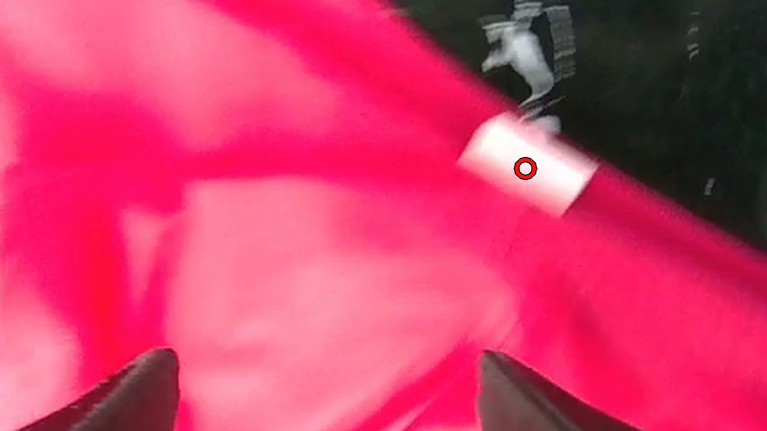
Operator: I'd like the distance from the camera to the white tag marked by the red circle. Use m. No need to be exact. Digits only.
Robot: 0.16
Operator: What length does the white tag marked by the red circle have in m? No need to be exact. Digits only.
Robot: 0.03
